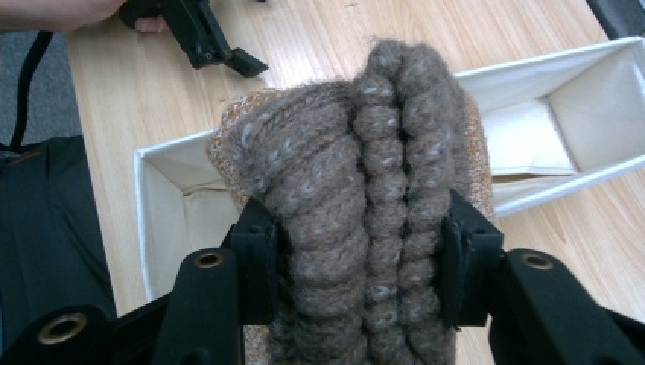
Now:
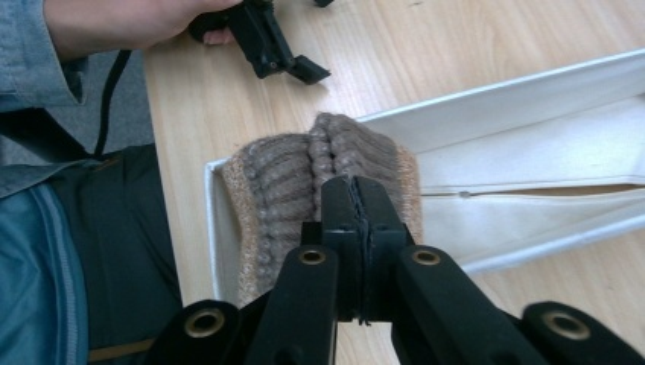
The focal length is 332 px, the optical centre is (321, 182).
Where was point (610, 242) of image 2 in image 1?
[514, 224]
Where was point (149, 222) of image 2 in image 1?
[77, 217]
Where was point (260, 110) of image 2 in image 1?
[198, 101]
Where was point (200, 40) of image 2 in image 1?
[131, 26]
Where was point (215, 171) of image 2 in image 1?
[145, 157]
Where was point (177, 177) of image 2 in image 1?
[107, 168]
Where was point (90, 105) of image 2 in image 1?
[6, 92]
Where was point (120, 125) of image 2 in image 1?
[44, 116]
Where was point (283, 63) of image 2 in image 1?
[220, 54]
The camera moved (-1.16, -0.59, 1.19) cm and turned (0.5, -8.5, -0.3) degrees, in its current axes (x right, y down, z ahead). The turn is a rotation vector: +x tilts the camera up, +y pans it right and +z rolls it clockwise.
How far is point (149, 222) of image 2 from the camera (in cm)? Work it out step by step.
Same point in image 1: (77, 217)
Lens distortion: small
With the camera's turn undone = (77, 217) rotated by (-0.5, 8.5, 0.3) degrees = (146, 216)
Parallax in y = 216 - 222 = -6 px, too small to triangulate
Depth ~ 36.0 cm
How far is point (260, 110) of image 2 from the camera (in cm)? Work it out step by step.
Same point in image 1: (198, 101)
Lens distortion: small
With the camera's turn undone = (198, 101) rotated by (-0.5, 8.5, 0.3) degrees = (252, 107)
Parallax in x = 252 - 260 = -8 px, too small to triangulate
Depth ~ 32.5 cm
